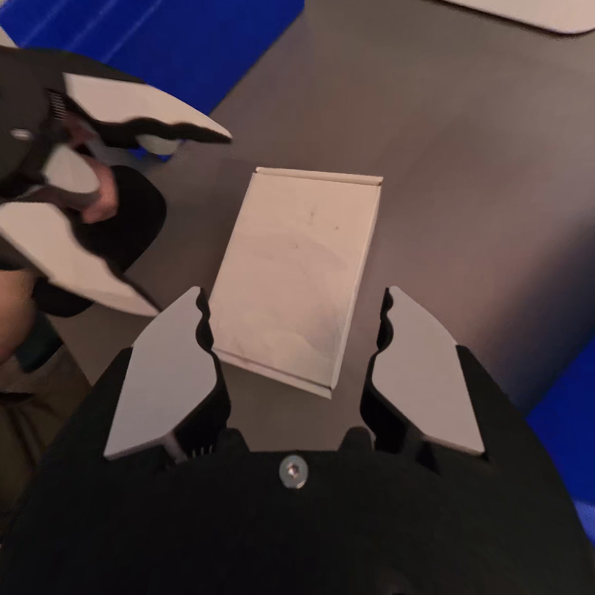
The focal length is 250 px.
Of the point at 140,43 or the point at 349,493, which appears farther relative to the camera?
the point at 140,43

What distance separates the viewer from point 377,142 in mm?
252

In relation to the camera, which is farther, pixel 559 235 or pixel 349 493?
pixel 559 235

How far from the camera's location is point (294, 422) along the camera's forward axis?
0.209 meters

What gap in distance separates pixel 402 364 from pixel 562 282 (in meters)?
0.205

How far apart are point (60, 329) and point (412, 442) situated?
36.9 centimetres

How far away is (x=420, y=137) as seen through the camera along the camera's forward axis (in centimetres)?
24.3

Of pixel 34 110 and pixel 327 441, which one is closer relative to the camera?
pixel 34 110

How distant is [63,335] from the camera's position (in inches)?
10.99

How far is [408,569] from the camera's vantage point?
3.9 cm

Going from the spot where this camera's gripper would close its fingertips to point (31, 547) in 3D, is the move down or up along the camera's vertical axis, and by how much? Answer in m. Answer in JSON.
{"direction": "down", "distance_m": 0.050}

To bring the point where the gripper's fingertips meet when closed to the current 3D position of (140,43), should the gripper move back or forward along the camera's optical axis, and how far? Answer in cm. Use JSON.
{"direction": "forward", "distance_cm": 7.1}

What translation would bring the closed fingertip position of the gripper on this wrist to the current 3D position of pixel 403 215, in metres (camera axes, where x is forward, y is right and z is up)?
(0.084, 0.098, 0.069)

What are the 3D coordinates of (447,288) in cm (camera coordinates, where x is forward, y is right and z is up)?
(20.7, 12.5, 0.8)

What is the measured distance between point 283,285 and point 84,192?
148mm

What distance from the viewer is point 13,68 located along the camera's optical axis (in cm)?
13.2

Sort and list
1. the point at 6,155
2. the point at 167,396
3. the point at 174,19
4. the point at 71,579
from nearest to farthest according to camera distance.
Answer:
the point at 71,579 < the point at 167,396 < the point at 6,155 < the point at 174,19

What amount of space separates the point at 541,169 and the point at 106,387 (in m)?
0.327

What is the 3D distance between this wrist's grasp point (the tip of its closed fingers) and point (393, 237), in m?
0.129

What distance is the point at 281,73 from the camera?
30.0 centimetres

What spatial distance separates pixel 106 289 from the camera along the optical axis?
0.475ft

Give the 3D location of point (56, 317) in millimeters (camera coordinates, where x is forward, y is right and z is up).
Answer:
(287, -276, -23)

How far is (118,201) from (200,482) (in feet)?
1.097

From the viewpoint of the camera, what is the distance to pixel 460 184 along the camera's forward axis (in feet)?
0.736

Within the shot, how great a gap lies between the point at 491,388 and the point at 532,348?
0.165 meters

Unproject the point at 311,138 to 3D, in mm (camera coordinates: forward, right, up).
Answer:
(269, 16, 172)

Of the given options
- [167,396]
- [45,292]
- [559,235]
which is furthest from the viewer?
[45,292]
